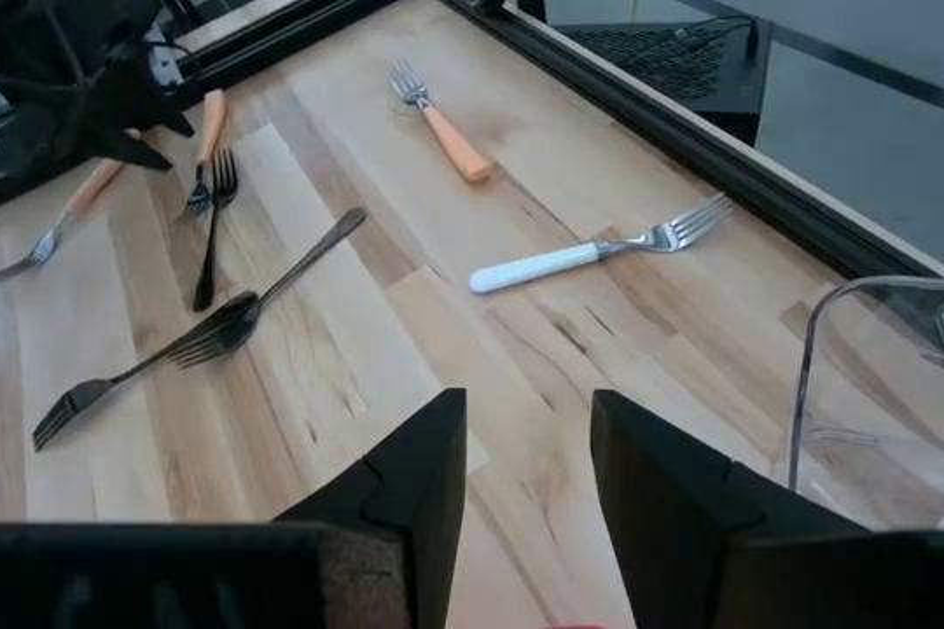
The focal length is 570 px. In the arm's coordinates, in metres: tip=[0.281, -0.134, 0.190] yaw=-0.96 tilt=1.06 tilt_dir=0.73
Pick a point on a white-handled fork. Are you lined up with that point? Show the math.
White-handled fork: pixel (583, 261)
Going straight down, the gripper lands at: (591, 622)
Error right in the picture ≈ 0.022 m
Error up in the picture ≈ 0.208 m
Picture right, in the arm's axes = (cos(yaw), sin(yaw)) = (cos(-0.96), sin(-0.96)) = (0.574, -0.819)
Picture up, in the arm's axes = (-sin(yaw), cos(yaw)) = (0.819, 0.574)
Move = error right × picture right + error up × picture up = 0.022 × (0.574, -0.819) + 0.208 × (0.819, 0.574) = (0.183, 0.101) m
New position = tip + move = (0.281, -0.134) + (0.183, 0.101) = (0.464, -0.033) m
Distance to move = √(0.183² + 0.101²) = 0.209 m
Lined up (within 0.02 m)? 0.209 ≥ 0.02, so no
